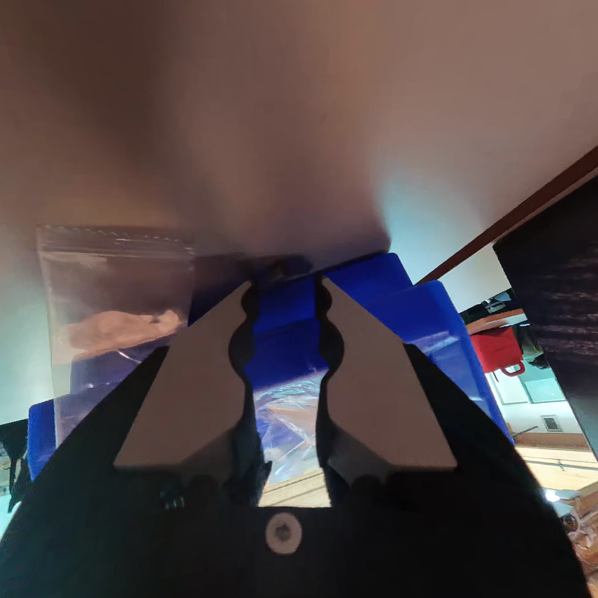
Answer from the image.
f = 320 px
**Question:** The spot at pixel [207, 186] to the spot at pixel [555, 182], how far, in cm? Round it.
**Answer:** 16cm

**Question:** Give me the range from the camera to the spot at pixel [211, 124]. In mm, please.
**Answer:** 72mm

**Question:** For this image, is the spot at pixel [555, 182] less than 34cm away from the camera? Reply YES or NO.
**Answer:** YES

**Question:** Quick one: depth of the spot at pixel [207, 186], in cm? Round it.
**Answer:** 9cm

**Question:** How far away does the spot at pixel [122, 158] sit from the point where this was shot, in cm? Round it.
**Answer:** 7cm

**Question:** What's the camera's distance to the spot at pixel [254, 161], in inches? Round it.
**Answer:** 3in

